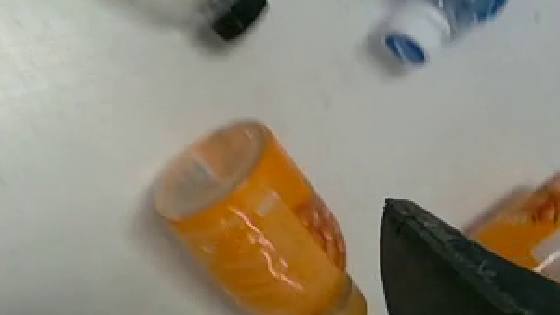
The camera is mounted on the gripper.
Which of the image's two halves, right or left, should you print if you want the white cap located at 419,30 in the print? right
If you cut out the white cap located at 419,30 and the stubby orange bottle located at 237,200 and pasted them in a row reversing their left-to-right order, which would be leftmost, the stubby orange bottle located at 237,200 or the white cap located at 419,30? the white cap
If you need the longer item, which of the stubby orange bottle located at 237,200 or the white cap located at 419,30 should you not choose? the white cap
